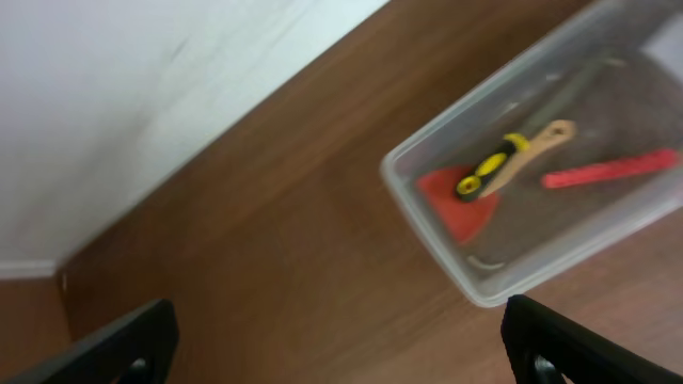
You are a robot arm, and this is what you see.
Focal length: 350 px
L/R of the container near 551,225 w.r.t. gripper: right
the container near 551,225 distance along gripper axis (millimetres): 274
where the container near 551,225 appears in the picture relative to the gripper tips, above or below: above
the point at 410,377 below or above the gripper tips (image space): below
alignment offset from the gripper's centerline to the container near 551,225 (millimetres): 243 to the right and 139 down
